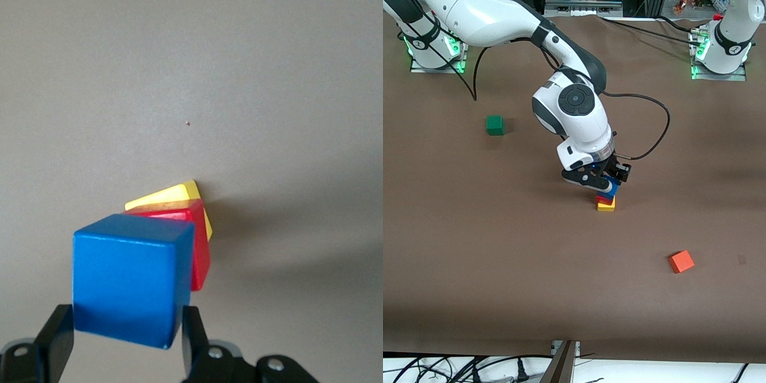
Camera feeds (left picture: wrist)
I'm about to grab the blue block near (129, 277). How wide is it? Use centimeters.
Answer: 6.0
the depth at the blue block near (129, 277)? Use centimeters.
Answer: 15.1
